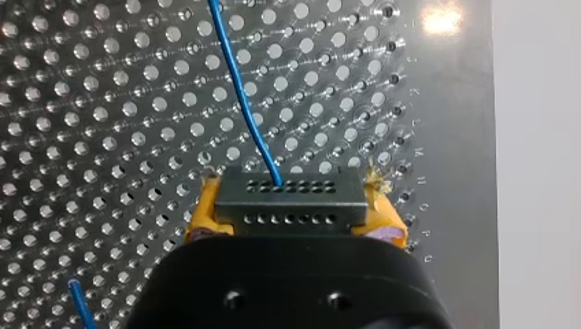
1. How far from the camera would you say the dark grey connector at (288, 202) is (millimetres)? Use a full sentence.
From where the picture was taken, the dark grey connector at (288, 202) is about 118 mm away.
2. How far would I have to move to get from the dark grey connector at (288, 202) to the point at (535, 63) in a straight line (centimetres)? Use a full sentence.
The direct distance between the dark grey connector at (288, 202) and the point at (535, 63) works out to 23.2 cm.
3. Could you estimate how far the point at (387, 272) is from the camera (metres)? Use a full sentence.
Looking through the camera, the point at (387, 272) is about 0.083 m away.
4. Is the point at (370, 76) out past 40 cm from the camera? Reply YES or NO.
NO.
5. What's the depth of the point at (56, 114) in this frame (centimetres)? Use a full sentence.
The z-distance from the camera to the point at (56, 114) is 27.6 cm.
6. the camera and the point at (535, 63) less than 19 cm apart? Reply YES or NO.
NO.
